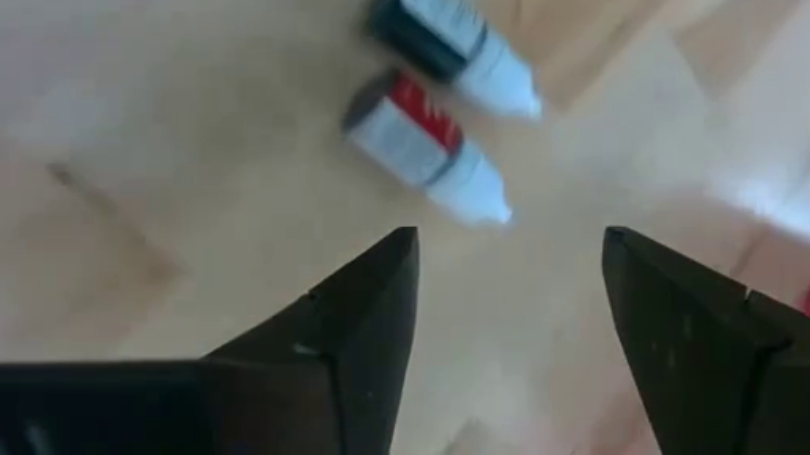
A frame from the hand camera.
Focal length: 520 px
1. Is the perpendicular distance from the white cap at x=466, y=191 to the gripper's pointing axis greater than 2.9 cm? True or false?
false
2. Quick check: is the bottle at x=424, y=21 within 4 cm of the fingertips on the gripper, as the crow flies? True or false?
false
